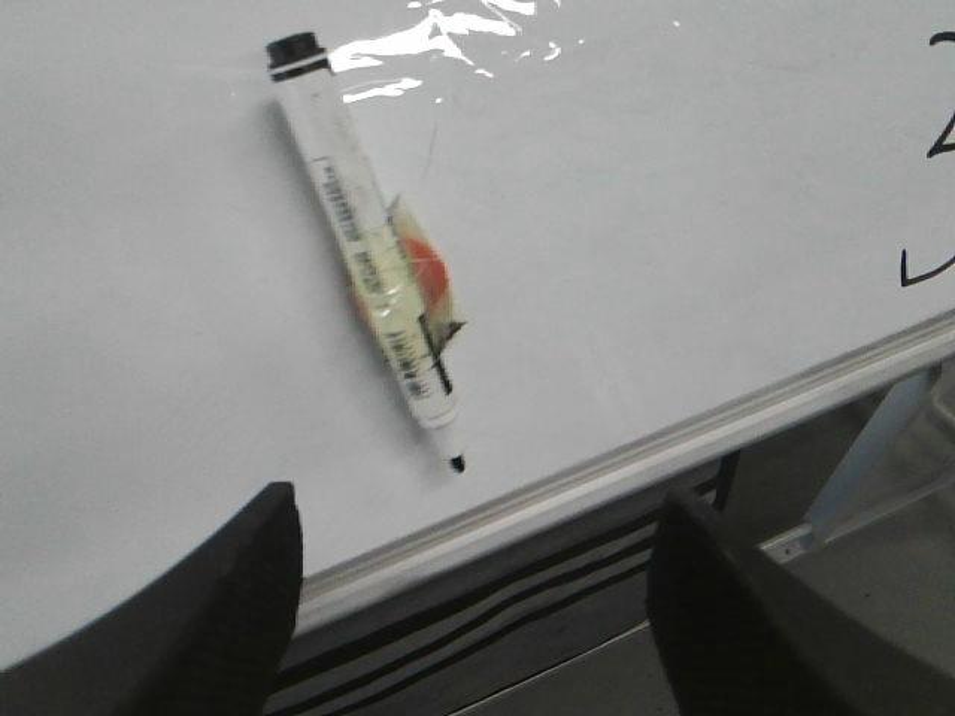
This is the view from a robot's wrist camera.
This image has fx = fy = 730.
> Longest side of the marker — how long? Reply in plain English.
Measured end to end, the marker is approximately 0.135 m.
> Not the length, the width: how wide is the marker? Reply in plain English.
The breadth of the marker is about 0.016 m.
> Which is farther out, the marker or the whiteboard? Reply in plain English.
Looking at the marker and the whiteboard, the one further back is the whiteboard.
